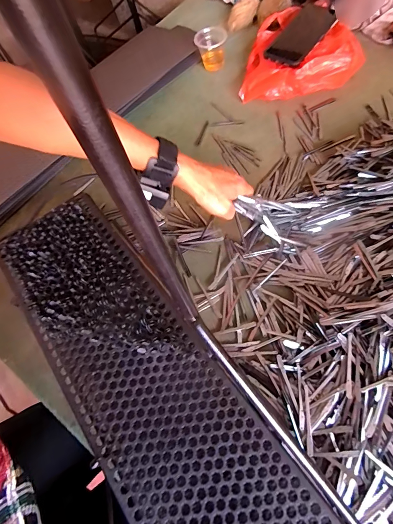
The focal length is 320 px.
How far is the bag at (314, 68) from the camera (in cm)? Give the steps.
Edges: (247, 58), (365, 58)
Actual size: about 23.0 cm
Apparent size = 365 - 247 = 118 px
Depth = focal length * actual size / apparent size = 320 * 23.0 / 118 = 62.4 cm
